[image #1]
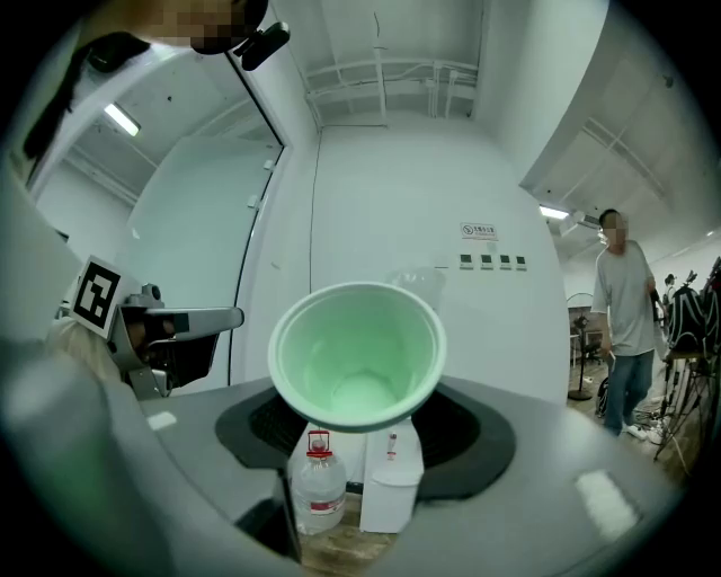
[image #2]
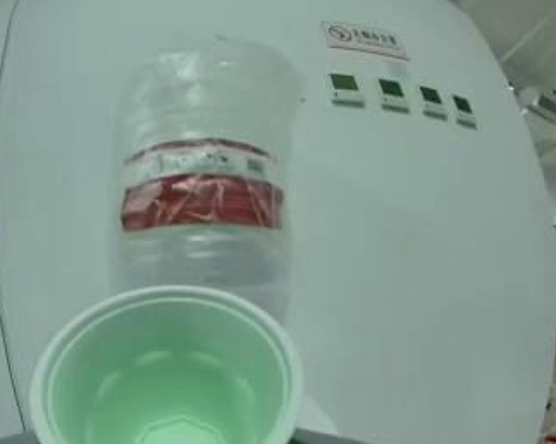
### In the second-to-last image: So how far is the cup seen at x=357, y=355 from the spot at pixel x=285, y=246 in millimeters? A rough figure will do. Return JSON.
{"answer_mm": 1221}

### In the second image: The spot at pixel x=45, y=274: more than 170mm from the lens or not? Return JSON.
{"answer": true}

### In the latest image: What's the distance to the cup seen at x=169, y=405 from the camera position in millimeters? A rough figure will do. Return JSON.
{"answer_mm": 79}

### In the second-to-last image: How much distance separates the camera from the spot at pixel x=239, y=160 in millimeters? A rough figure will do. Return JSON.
{"answer_mm": 819}

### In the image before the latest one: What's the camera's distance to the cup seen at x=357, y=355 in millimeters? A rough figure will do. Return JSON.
{"answer_mm": 105}

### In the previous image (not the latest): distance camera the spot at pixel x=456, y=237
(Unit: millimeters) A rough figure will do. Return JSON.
{"answer_mm": 994}

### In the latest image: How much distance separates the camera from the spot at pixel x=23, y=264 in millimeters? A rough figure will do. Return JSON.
{"answer_mm": 411}

